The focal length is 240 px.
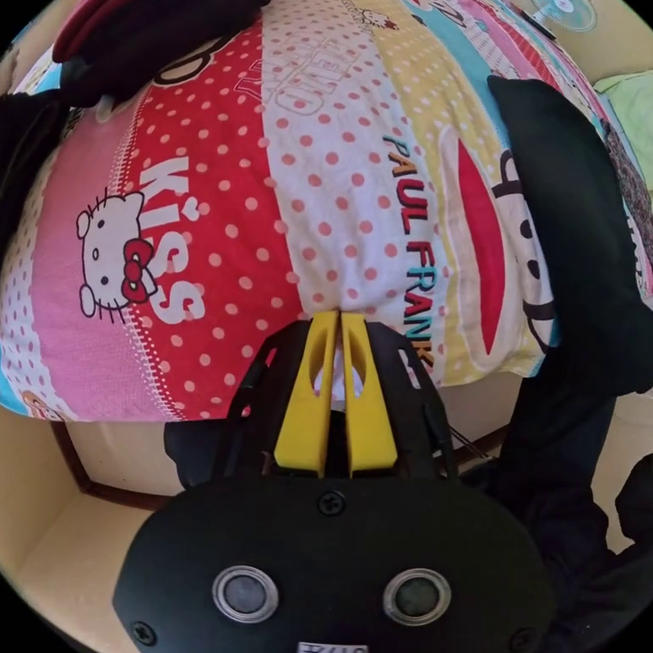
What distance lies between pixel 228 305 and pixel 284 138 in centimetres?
10.7

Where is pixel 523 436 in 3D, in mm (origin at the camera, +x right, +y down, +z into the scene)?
(330, 191, 293)

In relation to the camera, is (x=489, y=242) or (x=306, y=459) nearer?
(x=306, y=459)

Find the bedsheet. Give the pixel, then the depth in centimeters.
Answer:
(339,183), 12.5 centimeters

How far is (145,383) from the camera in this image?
5.07 inches

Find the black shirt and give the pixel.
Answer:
(579, 242)

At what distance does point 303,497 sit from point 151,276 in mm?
134

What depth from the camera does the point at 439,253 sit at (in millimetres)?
142

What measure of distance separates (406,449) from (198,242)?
13.7cm

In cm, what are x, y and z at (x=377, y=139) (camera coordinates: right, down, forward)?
(3.2, -12.2, 12.5)

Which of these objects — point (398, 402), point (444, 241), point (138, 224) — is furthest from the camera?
point (444, 241)

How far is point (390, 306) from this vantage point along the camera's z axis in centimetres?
14.4

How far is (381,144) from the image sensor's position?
0.125 metres

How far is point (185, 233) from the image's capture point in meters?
0.115

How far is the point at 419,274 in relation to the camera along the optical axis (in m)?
0.142

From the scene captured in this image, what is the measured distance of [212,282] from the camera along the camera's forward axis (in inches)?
4.82

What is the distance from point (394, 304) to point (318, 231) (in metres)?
0.064

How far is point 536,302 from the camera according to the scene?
0.160 metres
